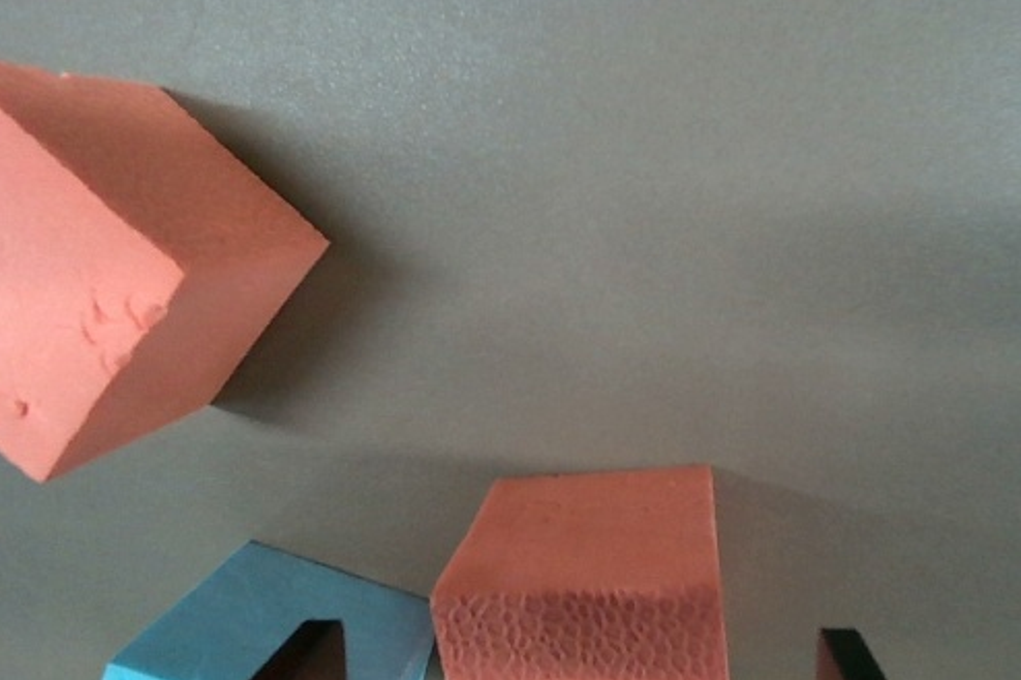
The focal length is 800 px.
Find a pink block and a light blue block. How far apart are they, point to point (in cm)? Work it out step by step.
Pink block: at (577, 596), depth ≈ 16.2 cm
Light blue block: at (201, 652), depth ≈ 19.1 cm
Gap in the image plane ≈ 9.5 cm
Depth gap = 19.1 - 16.2 = 2.9 cm
Distance = sqrt(gap in the image plane^2 + depth gap^2) = sqrt(9.5^2 + 2.9^2) = 9.9 cm
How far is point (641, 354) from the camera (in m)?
0.210
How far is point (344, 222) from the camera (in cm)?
20.8
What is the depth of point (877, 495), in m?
0.215
